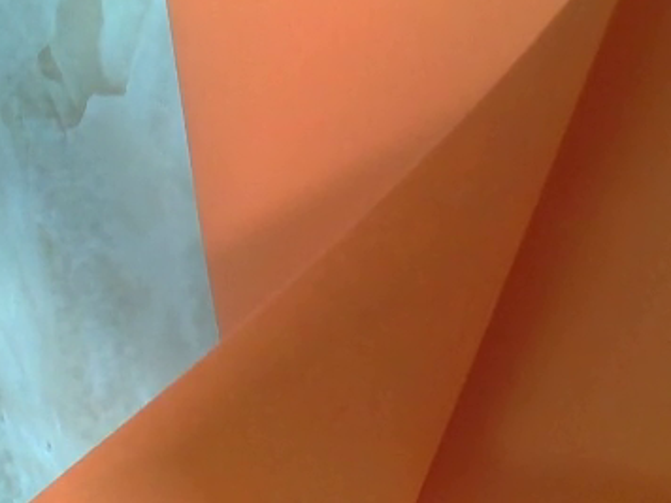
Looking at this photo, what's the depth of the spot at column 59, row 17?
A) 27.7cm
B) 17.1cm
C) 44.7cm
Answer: B)
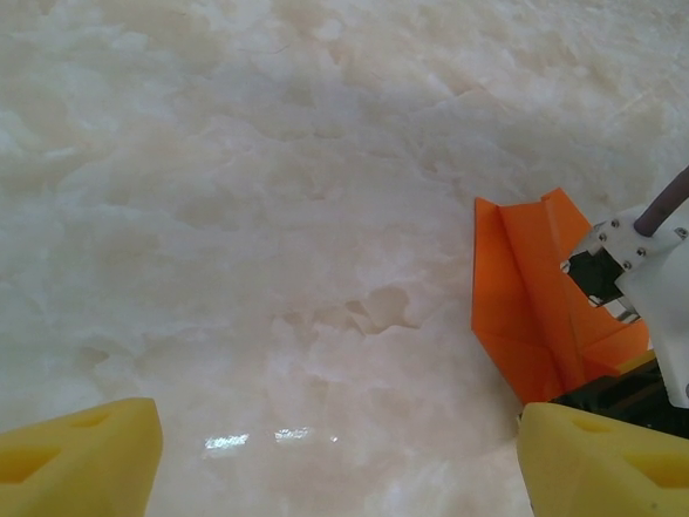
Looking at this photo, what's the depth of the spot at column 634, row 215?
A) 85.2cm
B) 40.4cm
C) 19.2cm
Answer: C)
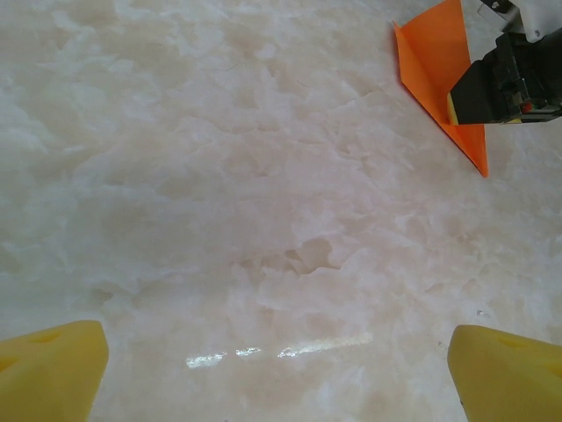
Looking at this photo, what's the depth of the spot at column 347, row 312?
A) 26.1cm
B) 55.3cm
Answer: A)
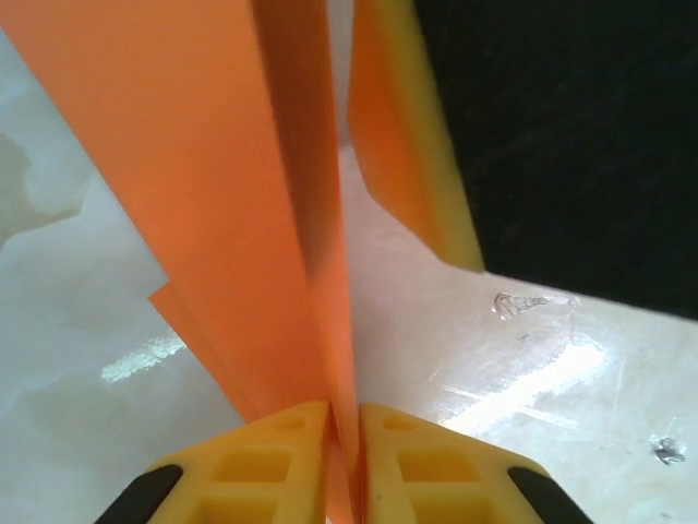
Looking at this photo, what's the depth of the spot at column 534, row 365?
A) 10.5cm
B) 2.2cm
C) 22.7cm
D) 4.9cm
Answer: A)
